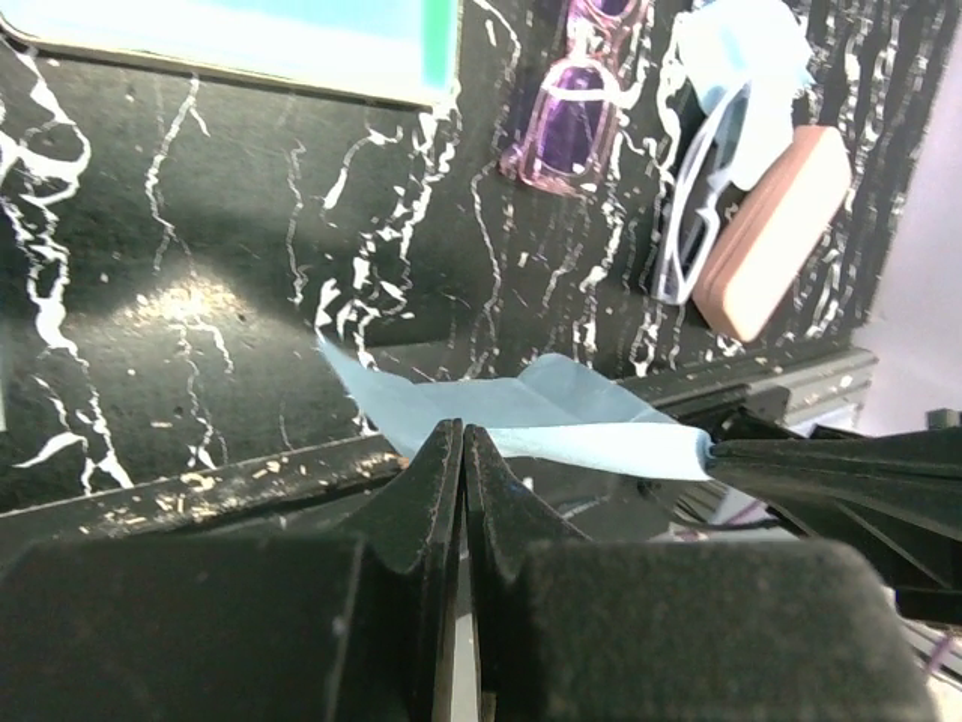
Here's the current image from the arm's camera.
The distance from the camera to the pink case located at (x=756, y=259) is 41.7 centimetres.
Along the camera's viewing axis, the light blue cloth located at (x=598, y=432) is 17.5 centimetres out.
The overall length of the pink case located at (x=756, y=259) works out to 16.7 centimetres.
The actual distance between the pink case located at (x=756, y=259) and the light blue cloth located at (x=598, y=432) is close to 30.9 centimetres.
